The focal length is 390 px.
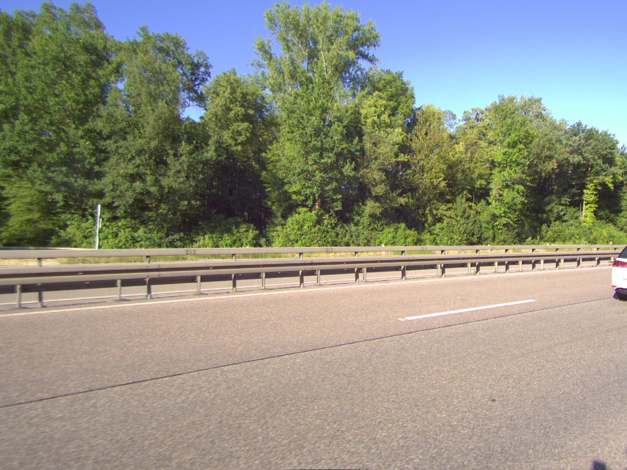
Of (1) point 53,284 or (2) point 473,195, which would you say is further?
(2) point 473,195

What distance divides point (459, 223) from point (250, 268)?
36.6 meters

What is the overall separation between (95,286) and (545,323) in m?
10.2

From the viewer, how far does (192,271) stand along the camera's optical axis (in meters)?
9.16

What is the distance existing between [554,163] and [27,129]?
63.7 m

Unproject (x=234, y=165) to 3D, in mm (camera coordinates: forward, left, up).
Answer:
(44289, 8893, 7586)

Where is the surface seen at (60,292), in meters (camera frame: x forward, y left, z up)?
(11.59, 7.37, -1.62)

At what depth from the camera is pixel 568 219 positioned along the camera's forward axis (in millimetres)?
56384

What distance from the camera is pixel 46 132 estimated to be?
29.5 meters

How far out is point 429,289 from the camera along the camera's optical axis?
966 cm

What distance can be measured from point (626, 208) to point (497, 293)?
68.3 m

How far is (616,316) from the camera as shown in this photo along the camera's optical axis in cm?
688

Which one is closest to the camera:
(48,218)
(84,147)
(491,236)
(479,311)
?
(479,311)

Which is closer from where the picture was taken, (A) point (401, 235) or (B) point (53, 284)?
(B) point (53, 284)

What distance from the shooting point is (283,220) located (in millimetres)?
37030

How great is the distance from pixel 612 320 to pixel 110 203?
3450 cm

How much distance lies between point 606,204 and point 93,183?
76074mm

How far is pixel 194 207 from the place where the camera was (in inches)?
1379

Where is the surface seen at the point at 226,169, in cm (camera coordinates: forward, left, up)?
(4380, 968, 702)

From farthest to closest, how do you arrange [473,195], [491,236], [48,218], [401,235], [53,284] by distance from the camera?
[473,195] > [491,236] > [401,235] > [48,218] > [53,284]

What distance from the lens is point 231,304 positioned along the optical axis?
758 centimetres

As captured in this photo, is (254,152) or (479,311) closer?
(479,311)

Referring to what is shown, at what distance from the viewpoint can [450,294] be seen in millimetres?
8976
